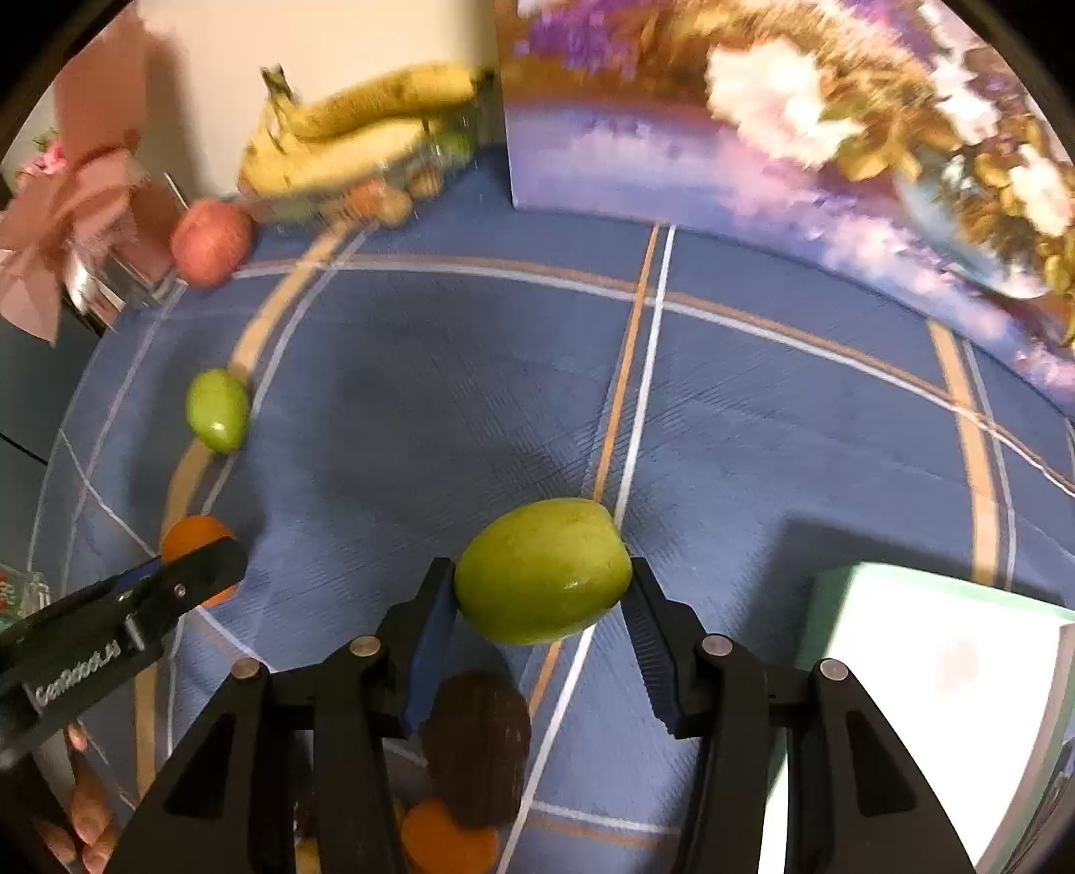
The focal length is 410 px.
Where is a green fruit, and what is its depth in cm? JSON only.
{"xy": [550, 565], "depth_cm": 9.7}
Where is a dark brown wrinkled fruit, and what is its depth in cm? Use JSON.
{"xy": [476, 733], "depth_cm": 10.2}
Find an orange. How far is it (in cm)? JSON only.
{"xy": [192, 532], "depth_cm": 12.5}
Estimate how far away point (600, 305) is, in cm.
18.6
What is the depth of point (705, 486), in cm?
14.9
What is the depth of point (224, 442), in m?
0.171
